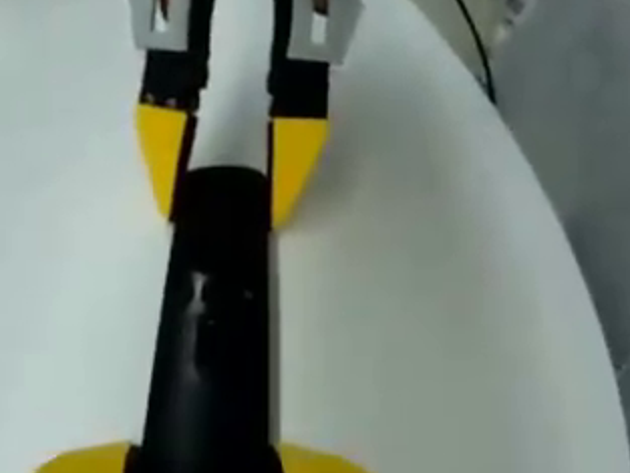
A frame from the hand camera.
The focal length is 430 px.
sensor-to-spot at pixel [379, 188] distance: 8.5 inches
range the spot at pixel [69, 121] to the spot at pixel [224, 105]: 3.7 inches
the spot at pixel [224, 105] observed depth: 9.6 inches
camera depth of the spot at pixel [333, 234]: 7.5 inches
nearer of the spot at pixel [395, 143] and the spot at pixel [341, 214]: the spot at pixel [341, 214]
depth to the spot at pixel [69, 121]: 8.5 inches
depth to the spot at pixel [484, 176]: 9.5 inches
